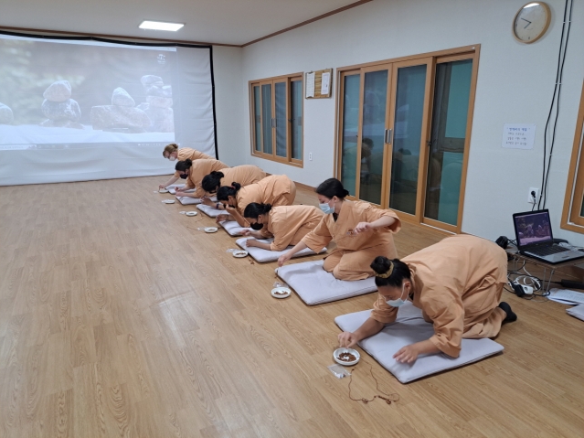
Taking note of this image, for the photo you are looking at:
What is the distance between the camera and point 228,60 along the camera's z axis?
312 inches

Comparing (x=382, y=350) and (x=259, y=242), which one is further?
(x=259, y=242)

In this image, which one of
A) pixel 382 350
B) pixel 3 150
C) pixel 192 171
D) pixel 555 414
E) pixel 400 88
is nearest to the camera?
pixel 555 414

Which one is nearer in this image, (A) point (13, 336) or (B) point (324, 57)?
(A) point (13, 336)

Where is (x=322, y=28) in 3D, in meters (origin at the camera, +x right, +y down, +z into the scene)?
(0.43, -2.69, 5.48)

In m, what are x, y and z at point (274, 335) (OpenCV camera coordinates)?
(-0.10, 0.67, 2.25)

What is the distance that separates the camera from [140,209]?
16.7 feet

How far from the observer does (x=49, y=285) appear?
290cm

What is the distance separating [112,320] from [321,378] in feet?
4.52

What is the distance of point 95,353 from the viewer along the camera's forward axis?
209 centimetres

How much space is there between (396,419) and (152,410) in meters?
1.05

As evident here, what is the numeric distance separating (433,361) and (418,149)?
2854 millimetres

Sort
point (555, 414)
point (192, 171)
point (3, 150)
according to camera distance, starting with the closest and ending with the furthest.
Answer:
point (555, 414), point (192, 171), point (3, 150)

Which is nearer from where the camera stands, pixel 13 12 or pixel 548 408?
pixel 548 408

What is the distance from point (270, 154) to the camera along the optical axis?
7546mm

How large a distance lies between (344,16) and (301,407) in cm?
485

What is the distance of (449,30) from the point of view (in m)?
3.70

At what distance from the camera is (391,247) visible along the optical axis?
114 inches

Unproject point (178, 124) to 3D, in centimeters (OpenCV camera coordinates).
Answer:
(-227, -188, 774)

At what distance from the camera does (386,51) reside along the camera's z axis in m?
4.45

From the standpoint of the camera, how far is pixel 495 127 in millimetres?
3391

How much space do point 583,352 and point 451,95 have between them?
104 inches

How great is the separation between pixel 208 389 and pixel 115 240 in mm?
2558
